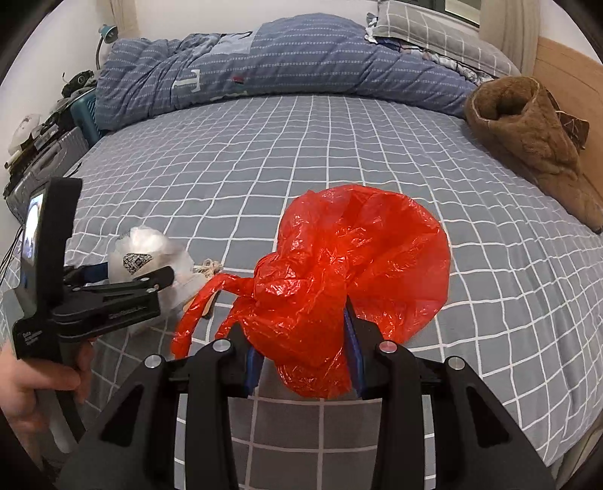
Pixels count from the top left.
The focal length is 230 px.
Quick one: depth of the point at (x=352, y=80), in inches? 22.2 in
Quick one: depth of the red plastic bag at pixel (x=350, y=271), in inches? 4.3 in
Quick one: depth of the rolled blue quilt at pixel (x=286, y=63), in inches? 21.0 in
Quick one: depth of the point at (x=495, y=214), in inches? 10.2 in
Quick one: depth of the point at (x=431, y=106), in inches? 22.7 in
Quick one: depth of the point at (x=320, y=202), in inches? 4.6 in
